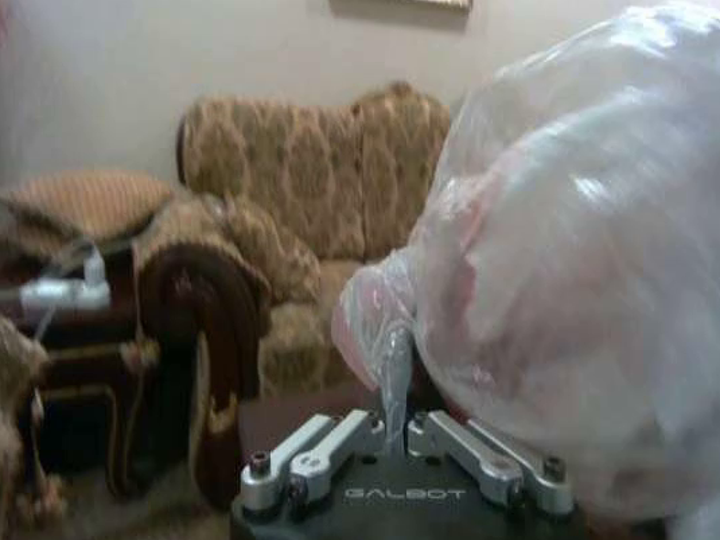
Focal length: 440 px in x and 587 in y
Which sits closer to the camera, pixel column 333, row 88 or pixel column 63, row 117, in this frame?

pixel column 63, row 117

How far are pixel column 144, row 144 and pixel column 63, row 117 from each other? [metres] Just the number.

0.31

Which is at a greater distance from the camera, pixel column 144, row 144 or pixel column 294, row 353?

pixel column 144, row 144

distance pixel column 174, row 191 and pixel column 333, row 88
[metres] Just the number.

0.86

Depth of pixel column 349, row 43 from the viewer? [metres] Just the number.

2.13

